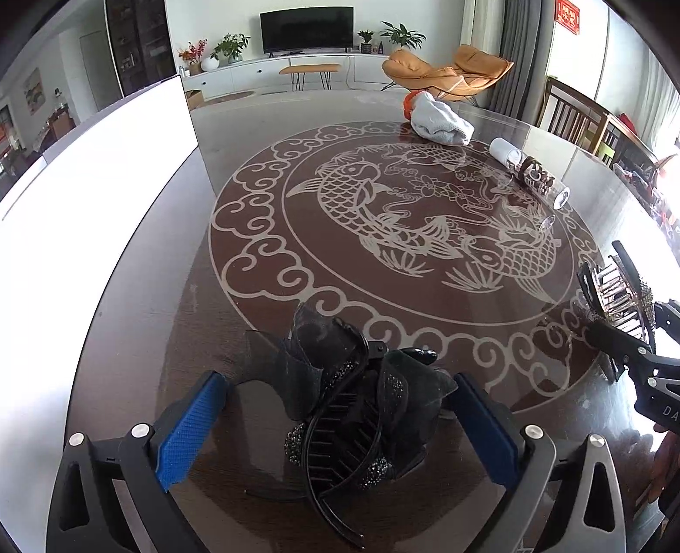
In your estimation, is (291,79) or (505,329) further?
(291,79)

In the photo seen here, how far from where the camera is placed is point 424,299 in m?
0.134

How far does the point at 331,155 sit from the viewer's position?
0.745 feet

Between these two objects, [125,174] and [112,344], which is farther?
[125,174]

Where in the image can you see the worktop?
(429, 344)

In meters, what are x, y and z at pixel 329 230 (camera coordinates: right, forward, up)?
(-0.006, 0.164, 0.028)

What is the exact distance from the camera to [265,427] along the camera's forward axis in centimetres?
9.6

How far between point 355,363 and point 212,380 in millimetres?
57

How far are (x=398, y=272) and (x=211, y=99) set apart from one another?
3026mm

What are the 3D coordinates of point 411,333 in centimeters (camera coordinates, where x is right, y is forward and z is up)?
(3.4, 12.2, -2.6)

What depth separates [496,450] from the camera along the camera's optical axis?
6.1 centimetres

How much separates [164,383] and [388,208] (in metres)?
0.171

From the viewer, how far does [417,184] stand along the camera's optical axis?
0.200 metres

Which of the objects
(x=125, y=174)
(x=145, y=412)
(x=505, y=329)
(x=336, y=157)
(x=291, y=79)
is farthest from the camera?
(x=291, y=79)

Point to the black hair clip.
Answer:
(355, 405)

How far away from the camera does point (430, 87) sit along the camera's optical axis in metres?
1.305

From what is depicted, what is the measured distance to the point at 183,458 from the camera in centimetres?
6.1

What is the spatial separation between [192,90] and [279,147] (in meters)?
2.836

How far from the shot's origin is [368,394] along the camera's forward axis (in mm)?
86
